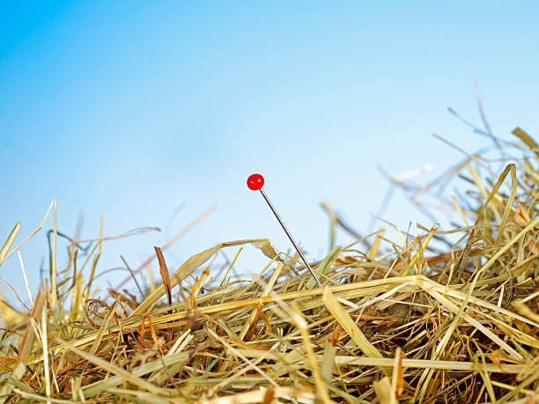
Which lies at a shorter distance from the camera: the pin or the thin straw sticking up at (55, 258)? pin
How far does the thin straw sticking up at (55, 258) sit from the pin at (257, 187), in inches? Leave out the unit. 2.5
